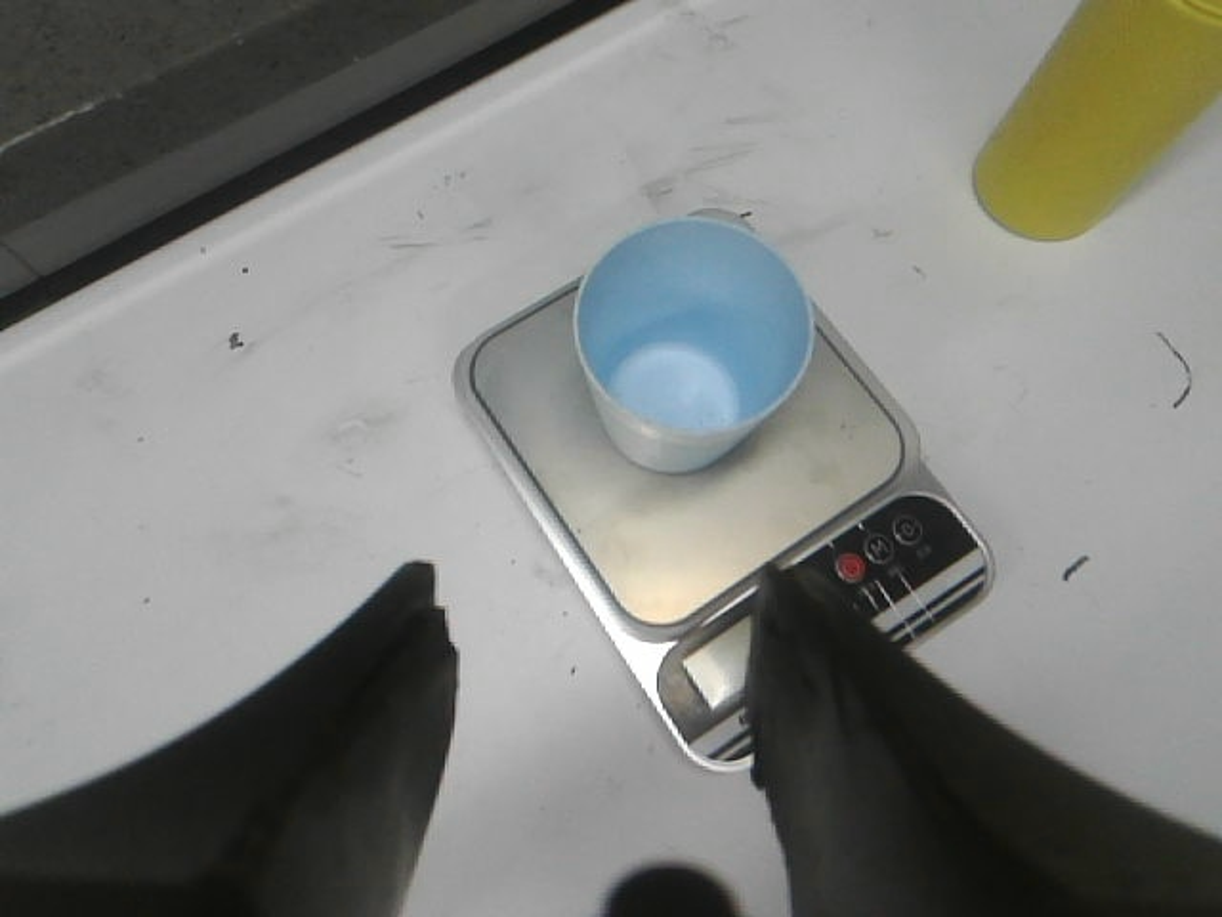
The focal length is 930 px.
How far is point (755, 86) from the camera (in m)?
0.471
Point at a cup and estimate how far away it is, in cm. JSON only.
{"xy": [694, 319], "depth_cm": 35.3}
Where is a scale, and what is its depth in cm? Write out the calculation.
Pixel: (829, 488)
Edge pixels: (574, 576), (876, 380)
Size in the image = sqrt((876 - 574)^2 + (576 - 380)^2) = 360 px
Physical size ≈ 14.3 cm
Distance = focal length * physical size / size in the image = 930 * 14.3 / 360 = 36.9 cm
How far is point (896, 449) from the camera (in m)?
0.369
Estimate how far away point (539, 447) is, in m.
0.363
